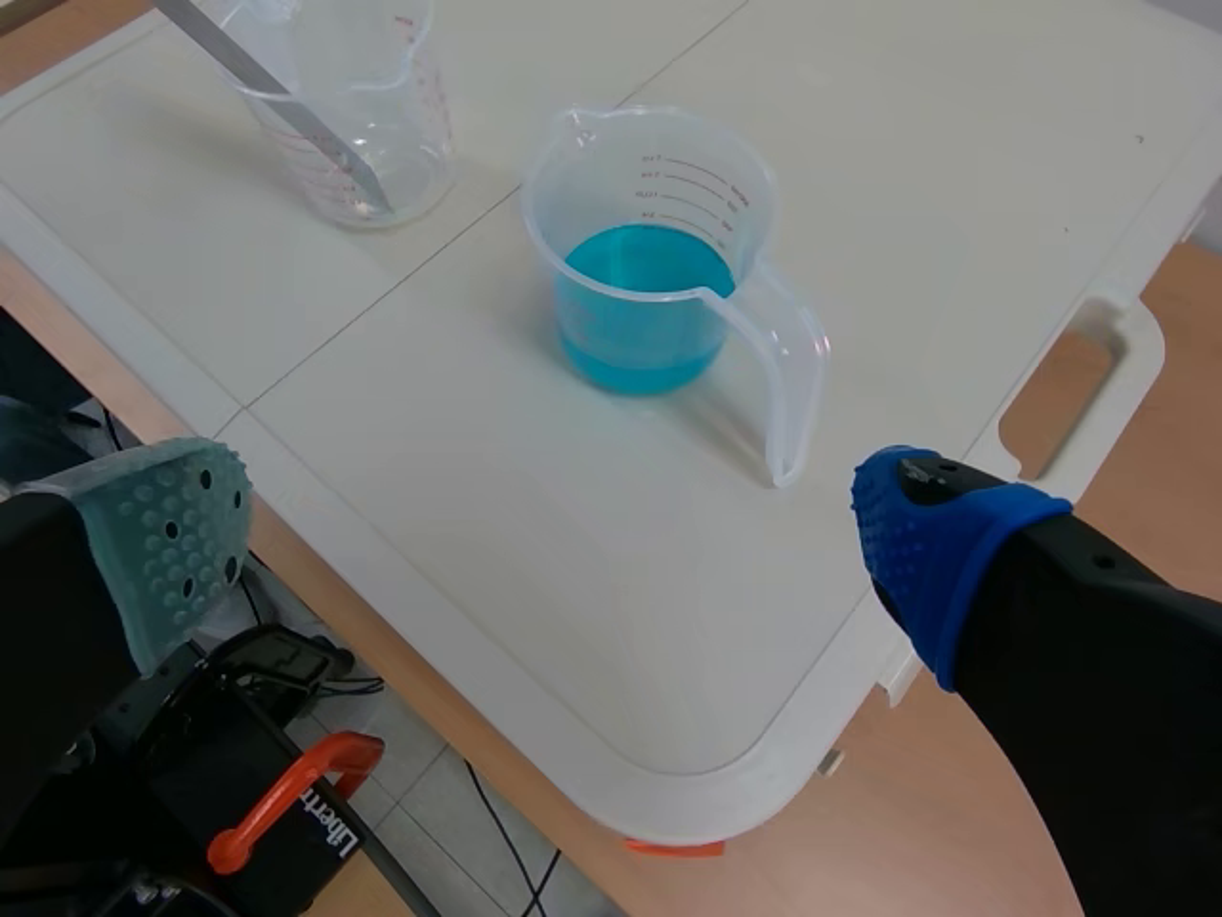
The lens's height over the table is 291 mm.
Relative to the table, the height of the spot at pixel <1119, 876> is 211 mm.
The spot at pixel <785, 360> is 70 mm above the table.
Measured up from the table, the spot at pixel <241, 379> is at 0 mm.
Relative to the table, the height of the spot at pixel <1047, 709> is 208 mm.
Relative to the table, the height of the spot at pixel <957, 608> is 200 mm.
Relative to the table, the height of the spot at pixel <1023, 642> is 207 mm.
